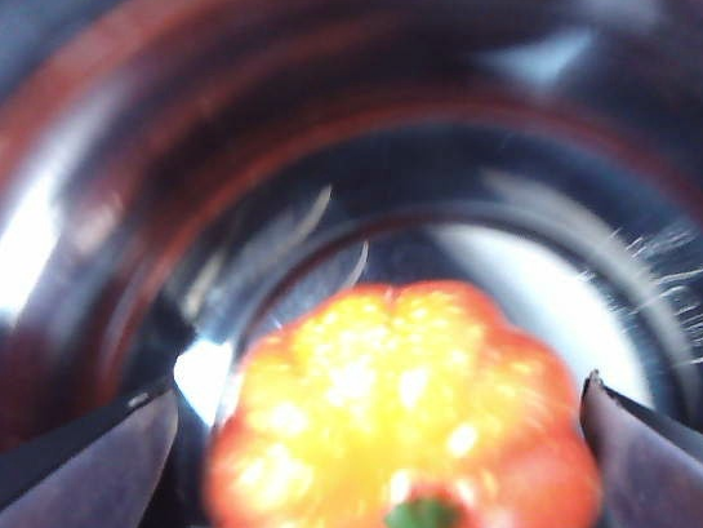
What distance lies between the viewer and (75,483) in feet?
0.267

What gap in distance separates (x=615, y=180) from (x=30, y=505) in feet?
0.519

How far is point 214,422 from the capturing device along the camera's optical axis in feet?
0.473

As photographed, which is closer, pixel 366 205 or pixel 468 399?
pixel 468 399

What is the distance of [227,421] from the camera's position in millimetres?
110

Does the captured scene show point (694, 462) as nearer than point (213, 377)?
Yes

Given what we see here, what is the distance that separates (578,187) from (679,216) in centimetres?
2.8

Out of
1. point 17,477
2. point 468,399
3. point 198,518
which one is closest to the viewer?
point 17,477

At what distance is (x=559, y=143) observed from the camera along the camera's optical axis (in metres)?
0.165

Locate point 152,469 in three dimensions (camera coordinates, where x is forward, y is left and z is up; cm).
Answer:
(10.1, 3.4, -3.5)

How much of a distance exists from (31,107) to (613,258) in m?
0.158

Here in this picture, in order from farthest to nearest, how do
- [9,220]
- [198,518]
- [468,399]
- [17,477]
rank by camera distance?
[198,518], [9,220], [468,399], [17,477]

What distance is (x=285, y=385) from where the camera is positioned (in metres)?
0.105

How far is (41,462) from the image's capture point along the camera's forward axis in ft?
0.255

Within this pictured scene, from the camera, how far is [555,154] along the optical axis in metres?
0.167

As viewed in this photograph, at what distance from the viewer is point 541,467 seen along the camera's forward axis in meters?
0.094

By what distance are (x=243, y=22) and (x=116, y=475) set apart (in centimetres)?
9.7

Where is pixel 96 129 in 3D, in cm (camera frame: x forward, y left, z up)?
(13.0, 5.5, 2.9)

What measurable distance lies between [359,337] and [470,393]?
0.022m

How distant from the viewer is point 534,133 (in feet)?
0.539

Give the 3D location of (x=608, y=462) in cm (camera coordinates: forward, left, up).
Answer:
(10.0, -4.5, -3.5)

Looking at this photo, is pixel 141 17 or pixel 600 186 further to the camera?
pixel 600 186

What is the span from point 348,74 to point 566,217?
80 millimetres
